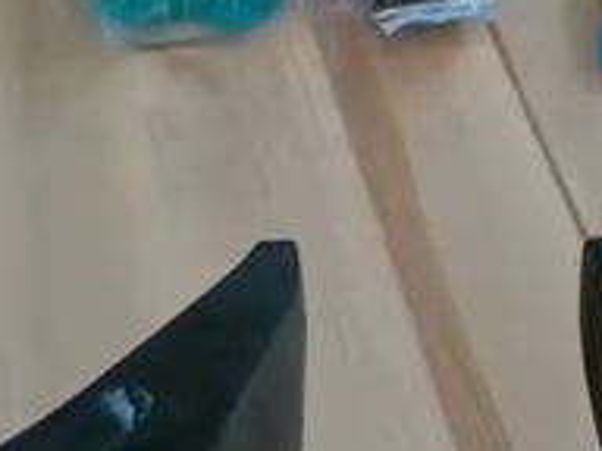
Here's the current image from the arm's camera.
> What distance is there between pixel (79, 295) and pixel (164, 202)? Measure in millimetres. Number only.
26
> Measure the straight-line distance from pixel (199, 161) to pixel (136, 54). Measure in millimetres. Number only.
31
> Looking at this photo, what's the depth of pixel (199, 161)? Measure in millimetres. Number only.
223
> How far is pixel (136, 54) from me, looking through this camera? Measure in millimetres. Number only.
234
